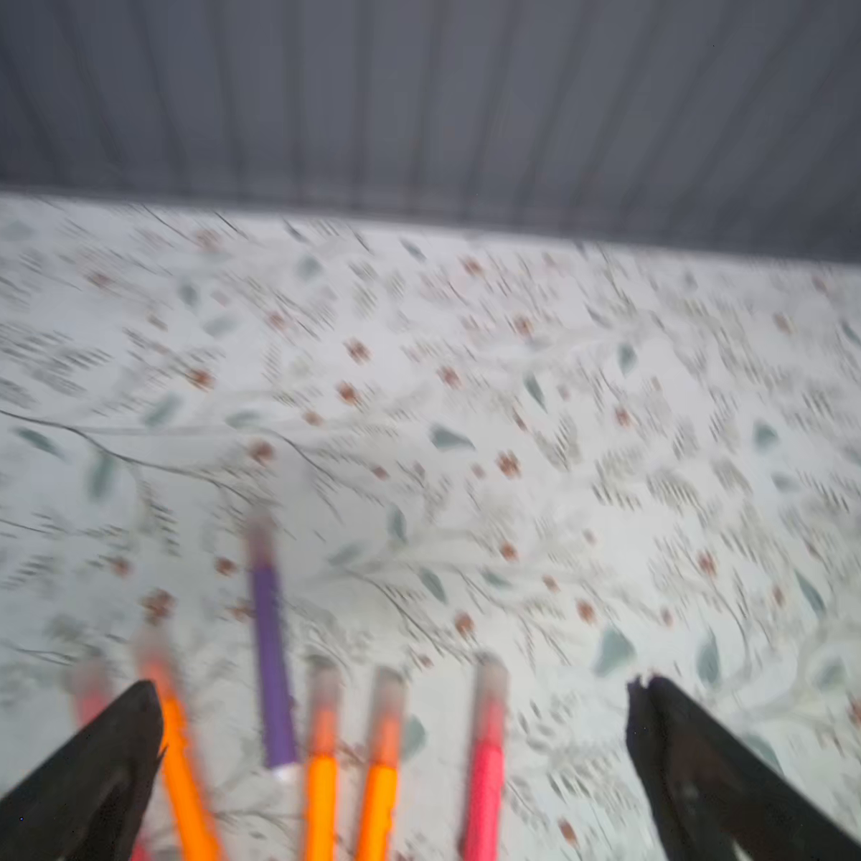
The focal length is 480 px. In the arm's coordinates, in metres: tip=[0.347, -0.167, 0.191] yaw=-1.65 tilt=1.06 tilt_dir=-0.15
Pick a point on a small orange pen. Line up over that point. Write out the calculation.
Small orange pen: at (390, 694)
Where the gripper would land: (354, 746)
Gap right in the picture ≈ 0.017 m
Gap up in the picture ≈ 0.022 m
Picture right, in the arm's axes = (cos(yaw), sin(yaw)) = (cos(-1.65), sin(-1.65)) = (-0.079, -0.997)
Picture up, in the arm's axes = (-sin(yaw), cos(yaw)) = (0.997, -0.079)
Move = gap right · picture right + gap up · picture up = 0.017 · (-0.079, -0.997) + 0.022 · (0.997, -0.079) = (0.021, -0.019) m
Target = tip + move = (0.347, -0.167) + (0.021, -0.019) = (0.368, -0.186) m
Length of the move = √(0.021² + (-0.019)²) = 0.028 m
Already lined up (within 0.02 m)? 0.028 ≥ 0.02, so no
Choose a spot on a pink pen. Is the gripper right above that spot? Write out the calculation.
Pink pen: at (491, 704)
Where the gripper would land: (354, 746)
Gap right in the picture ≈ 0.073 m
Gap up in the picture ≈ 0.019 m
Picture right, in the arm's axes = (cos(yaw), sin(yaw)) = (cos(-1.65), sin(-1.65)) = (-0.079, -0.997)
Picture up, in the arm's axes = (-sin(yaw), cos(yaw)) = (0.997, -0.079)
Move = gap right · picture right + gap up · picture up = 0.073 · (-0.079, -0.997) + 0.019 · (0.997, -0.079) = (0.013, -0.074) m
Target = tip + move = (0.347, -0.167) + (0.013, -0.074) = (0.360, -0.241) m
Length of the move = √(0.013² + (-0.074)²) = 0.075 m
Lined up (within 0.02 m)? 0.075 ≥ 0.02, so no
